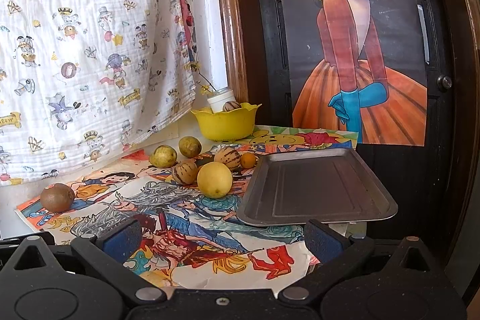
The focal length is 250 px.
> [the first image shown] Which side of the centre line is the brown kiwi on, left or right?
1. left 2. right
1.
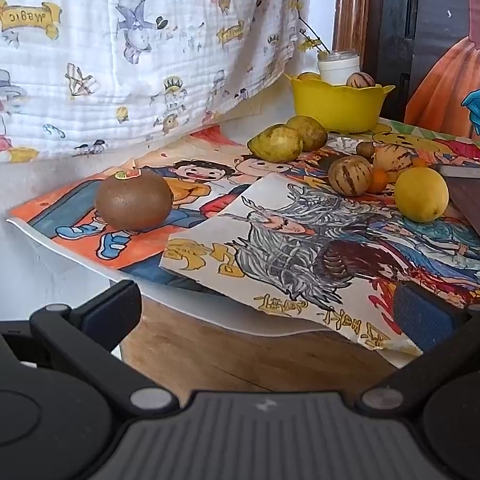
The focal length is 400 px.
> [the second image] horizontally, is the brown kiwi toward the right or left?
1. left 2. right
1.
